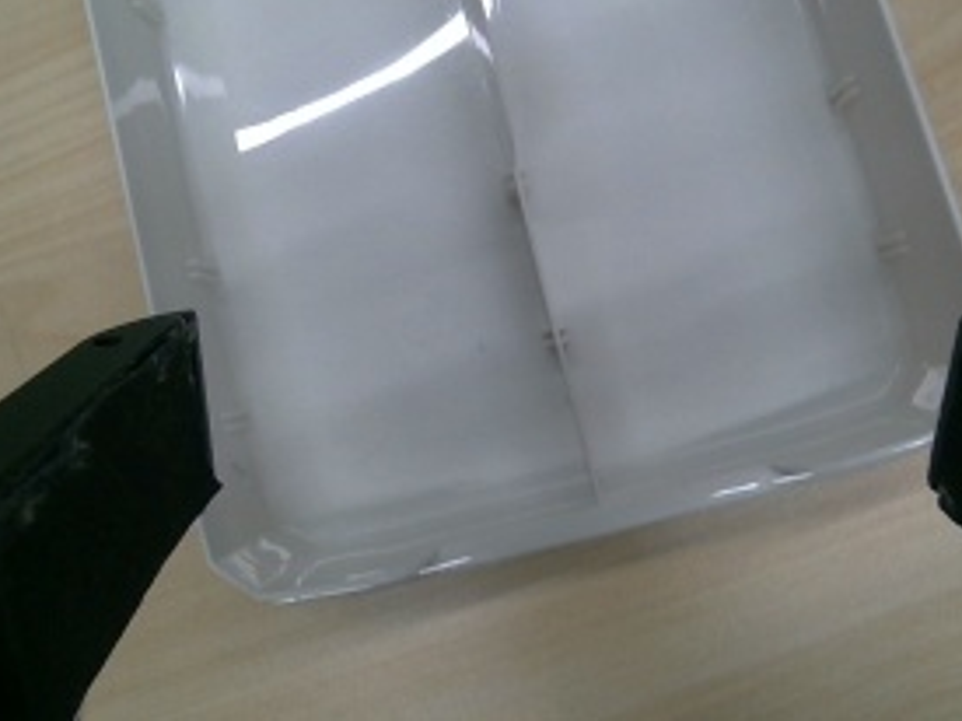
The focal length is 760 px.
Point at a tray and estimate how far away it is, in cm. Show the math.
Position in the image: (337, 316)
Endpoints: (142, 252), (910, 80)
Size in the image = √((910 - 142)² + (252 - 80)²) = 787 px
Real size ≈ 19.7 cm
Distance from the camera = focal length × real size / size in the image = 760 × 19.7 / 787 = 19.0 cm
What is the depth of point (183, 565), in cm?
19.0
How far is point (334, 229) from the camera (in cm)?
19.4
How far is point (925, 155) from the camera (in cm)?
18.1
